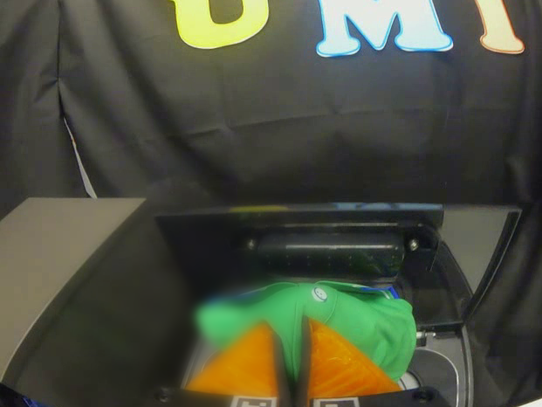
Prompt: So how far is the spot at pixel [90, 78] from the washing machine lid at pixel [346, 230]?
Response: 38.2 inches

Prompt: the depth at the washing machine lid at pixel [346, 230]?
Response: 9.7 inches

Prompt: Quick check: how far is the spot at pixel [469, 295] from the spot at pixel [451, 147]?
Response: 22.5 inches

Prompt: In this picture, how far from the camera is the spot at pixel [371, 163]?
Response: 29.3 inches

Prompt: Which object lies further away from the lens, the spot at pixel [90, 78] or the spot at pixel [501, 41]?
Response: the spot at pixel [90, 78]

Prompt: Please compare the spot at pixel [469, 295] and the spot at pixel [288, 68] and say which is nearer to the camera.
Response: the spot at pixel [469, 295]

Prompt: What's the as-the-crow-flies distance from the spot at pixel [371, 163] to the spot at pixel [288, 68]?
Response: 14.7 inches

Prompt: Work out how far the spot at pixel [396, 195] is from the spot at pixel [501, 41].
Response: 25.8 inches

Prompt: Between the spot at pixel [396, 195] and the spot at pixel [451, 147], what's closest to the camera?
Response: the spot at pixel [451, 147]

